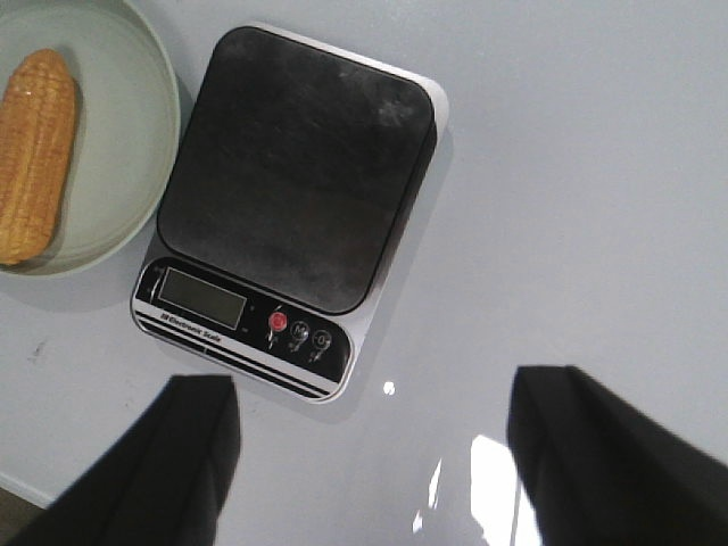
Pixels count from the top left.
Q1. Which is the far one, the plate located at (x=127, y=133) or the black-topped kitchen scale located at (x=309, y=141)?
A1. the plate

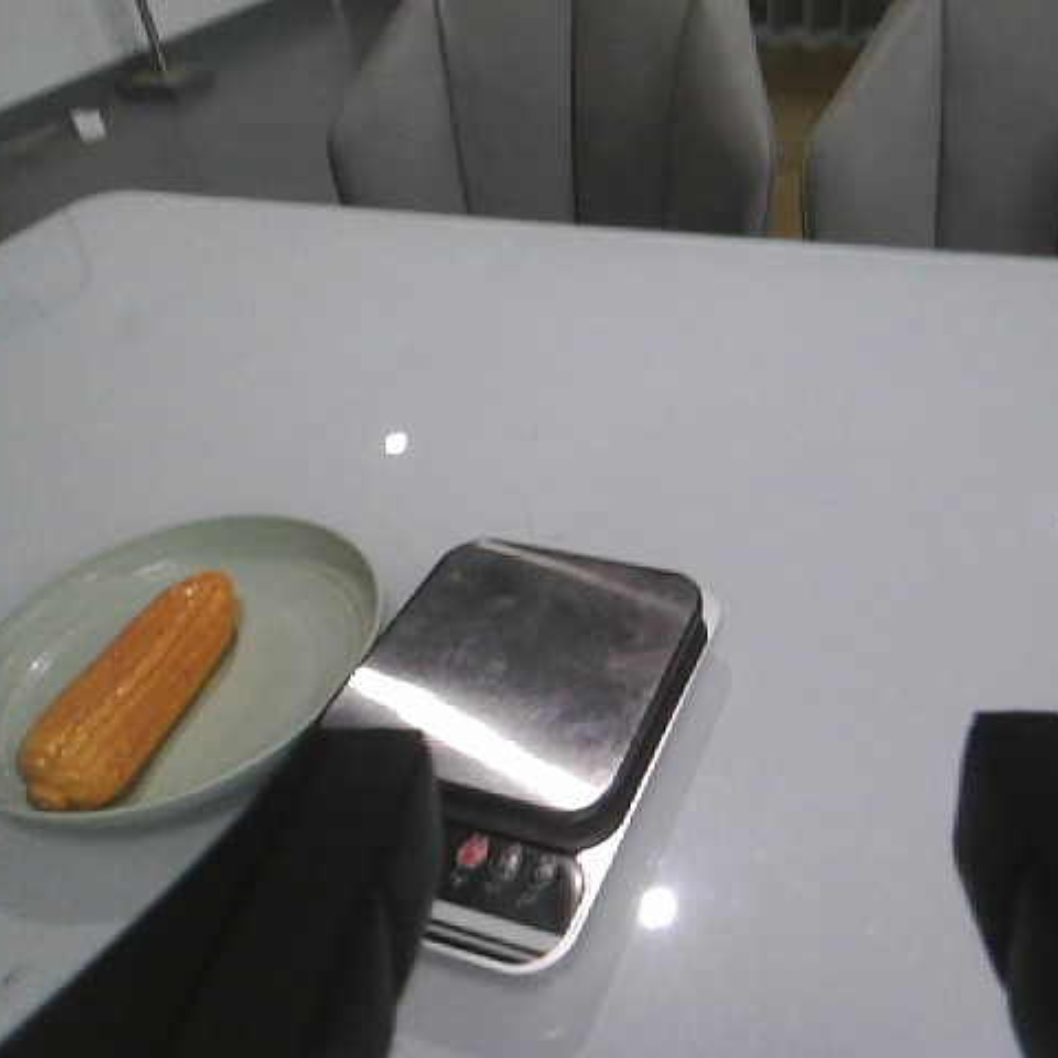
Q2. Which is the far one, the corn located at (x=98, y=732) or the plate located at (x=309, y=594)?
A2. the plate

